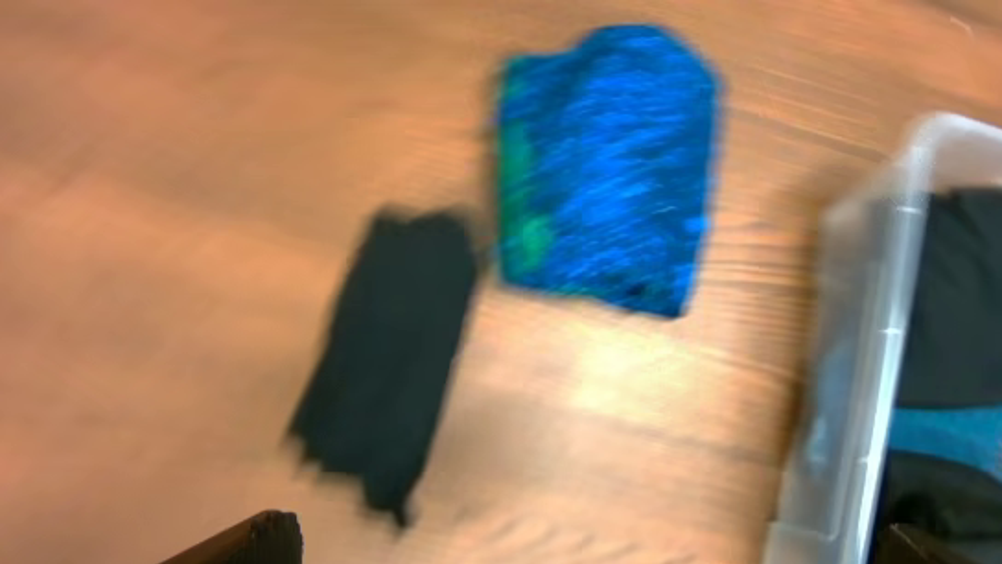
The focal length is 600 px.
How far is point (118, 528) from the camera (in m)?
0.414
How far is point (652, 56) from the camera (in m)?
0.440
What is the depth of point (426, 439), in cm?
43.3
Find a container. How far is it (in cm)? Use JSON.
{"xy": [960, 153], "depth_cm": 40.9}
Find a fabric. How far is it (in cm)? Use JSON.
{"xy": [608, 104], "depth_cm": 42.6}
